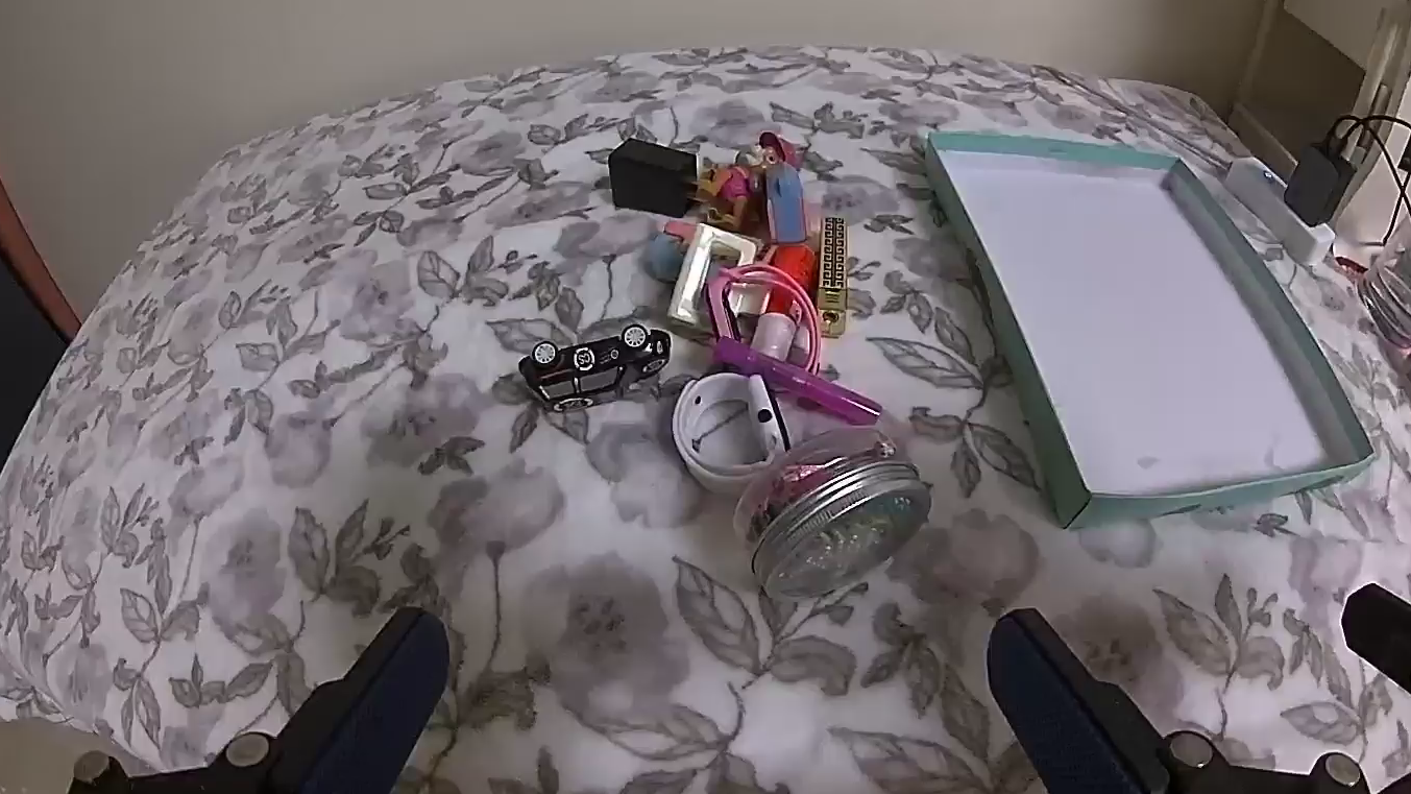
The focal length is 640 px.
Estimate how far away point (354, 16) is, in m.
0.539
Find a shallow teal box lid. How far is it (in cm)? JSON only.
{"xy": [1083, 215], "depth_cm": 37.6}
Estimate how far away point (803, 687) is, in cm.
22.5
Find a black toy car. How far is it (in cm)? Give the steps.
Position in the image: (598, 366)
Opposite edges: (525, 381), (669, 355)
Span in pixels = √((669 - 525)² + (381 - 355)²) = 146 px
Physical span ≈ 6.9 cm
Depth = focal length · physical span / span in pixels = 640 · 6.9 / 146 = 30.2 cm
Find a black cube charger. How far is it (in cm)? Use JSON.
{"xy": [652, 175], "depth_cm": 37.9}
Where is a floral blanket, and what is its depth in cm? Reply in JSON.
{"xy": [300, 444], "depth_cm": 31.1}
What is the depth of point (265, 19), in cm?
51.9
